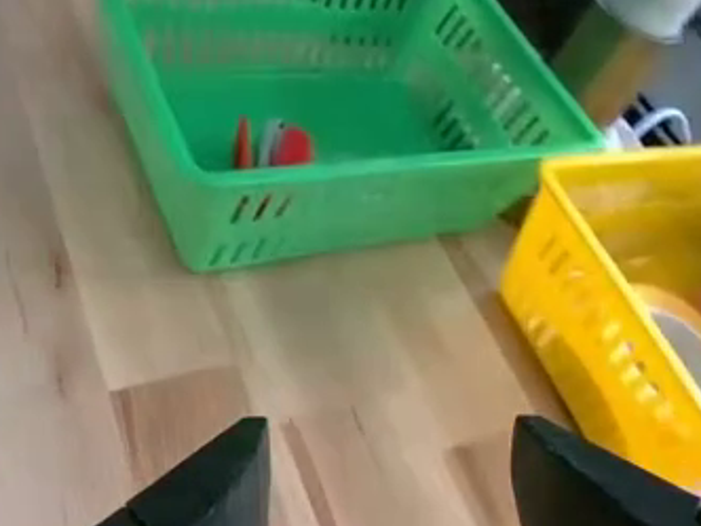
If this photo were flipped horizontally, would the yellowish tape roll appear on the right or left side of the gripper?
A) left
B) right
A) left
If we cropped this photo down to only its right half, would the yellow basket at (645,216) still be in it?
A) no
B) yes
B) yes
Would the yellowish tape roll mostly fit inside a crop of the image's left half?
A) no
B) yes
A) no
